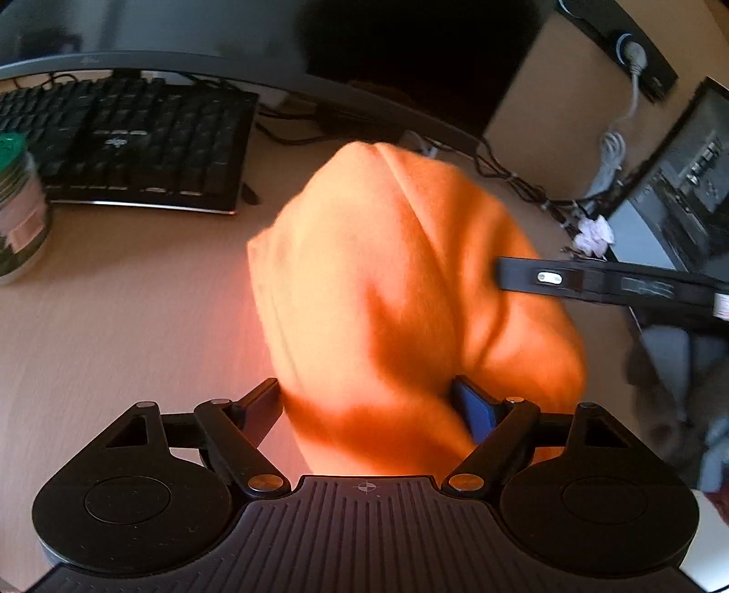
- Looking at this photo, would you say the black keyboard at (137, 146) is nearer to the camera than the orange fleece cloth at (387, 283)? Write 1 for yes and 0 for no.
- 0
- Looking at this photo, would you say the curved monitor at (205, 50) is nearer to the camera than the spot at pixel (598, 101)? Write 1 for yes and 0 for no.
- 1
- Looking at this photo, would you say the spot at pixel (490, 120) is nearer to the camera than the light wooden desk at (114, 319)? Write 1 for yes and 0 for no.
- 0
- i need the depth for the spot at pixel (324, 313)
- Approximately 12.8 centimeters
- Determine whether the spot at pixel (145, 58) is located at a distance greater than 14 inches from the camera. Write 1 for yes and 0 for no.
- 0
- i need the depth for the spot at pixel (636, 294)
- Approximately 13.0 centimeters
